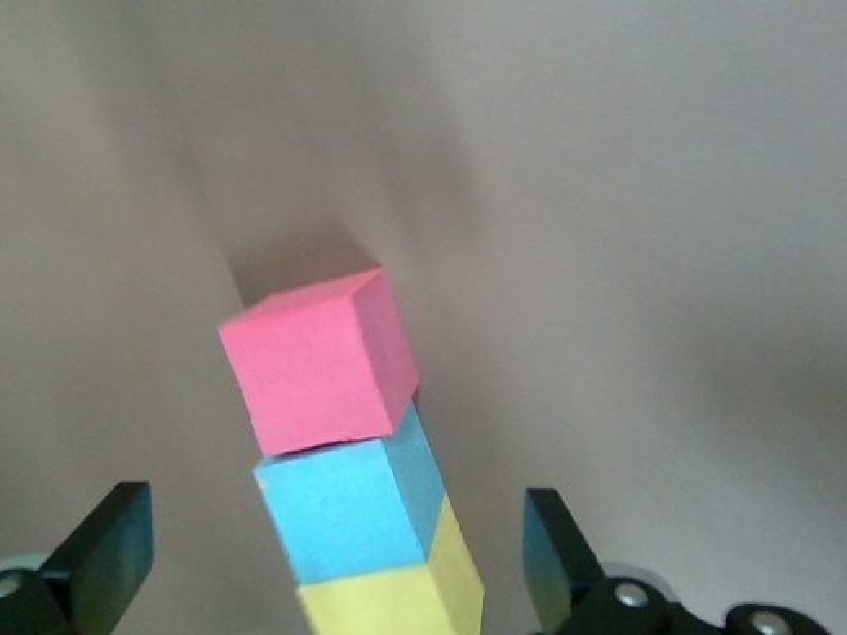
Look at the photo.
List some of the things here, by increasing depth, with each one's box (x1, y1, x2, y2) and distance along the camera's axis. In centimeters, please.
- pink cube: [219, 269, 418, 455]; 25.5 cm
- blue cube: [255, 403, 446, 584]; 27.1 cm

